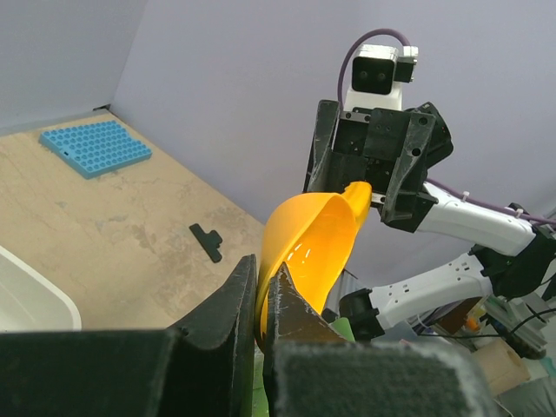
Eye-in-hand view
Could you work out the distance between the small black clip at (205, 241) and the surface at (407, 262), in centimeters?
About 52.9 cm.
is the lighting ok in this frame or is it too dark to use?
Lighting is fine, fairly even and bright enough to make out the table and the arm.
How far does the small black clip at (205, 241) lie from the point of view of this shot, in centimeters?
Around 71.0 cm.
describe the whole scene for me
Two robot grippers meet at a yellow-orange scoop-like item above a light wooden tabletop. A blue tray with a grid of holes, a small black item and part of a white container are on the left side. Plain grey walls are behind, with some clutter at the lower right.
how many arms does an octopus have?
Eight
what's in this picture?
A wrist view of a dark gripper at a curved yellow-orange plastic piece, with a second black and white robot arm reaching it too, over a wooden table.
